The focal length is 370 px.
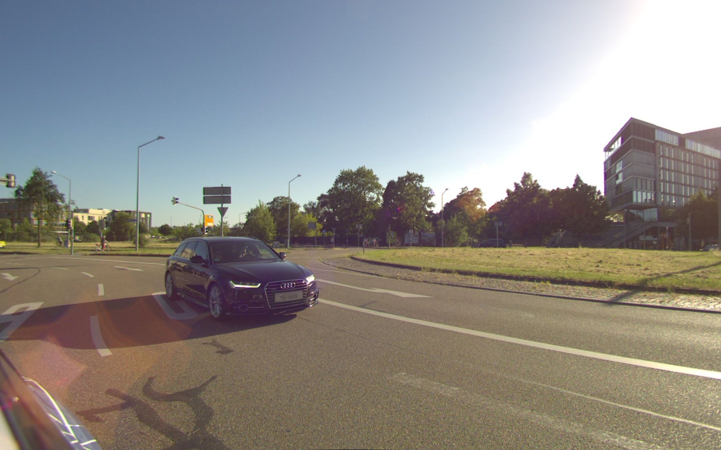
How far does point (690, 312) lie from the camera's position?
6861 millimetres

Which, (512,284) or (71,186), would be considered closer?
(512,284)

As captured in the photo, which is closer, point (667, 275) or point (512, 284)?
point (512, 284)

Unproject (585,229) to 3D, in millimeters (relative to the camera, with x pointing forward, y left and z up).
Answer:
(60401, -37154, -931)

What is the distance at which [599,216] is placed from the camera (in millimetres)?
61406

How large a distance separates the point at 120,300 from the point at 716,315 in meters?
12.1

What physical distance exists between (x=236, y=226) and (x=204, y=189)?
32.1 m

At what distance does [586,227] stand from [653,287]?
192ft

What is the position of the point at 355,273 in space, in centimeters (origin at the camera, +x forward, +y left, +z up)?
(1502, 0, -193)

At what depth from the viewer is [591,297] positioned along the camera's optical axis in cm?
817

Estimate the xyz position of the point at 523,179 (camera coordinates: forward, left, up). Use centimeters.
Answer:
(6594, -2970, 757)

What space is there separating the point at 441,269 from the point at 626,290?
579cm

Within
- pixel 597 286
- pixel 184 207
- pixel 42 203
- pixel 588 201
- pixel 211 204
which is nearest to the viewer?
pixel 597 286

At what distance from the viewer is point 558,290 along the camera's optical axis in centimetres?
913

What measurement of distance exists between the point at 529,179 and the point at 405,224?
82.5 feet

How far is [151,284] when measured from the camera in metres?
12.1

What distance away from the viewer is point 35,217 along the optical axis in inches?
2078

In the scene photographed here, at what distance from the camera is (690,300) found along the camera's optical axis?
300 inches

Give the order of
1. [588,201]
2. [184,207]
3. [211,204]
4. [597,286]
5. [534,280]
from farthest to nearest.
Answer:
[588,201]
[184,207]
[211,204]
[534,280]
[597,286]

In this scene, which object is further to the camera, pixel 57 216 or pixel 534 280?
pixel 57 216

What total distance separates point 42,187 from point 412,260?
5572 cm

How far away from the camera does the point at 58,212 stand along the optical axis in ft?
181

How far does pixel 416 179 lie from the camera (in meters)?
78.8
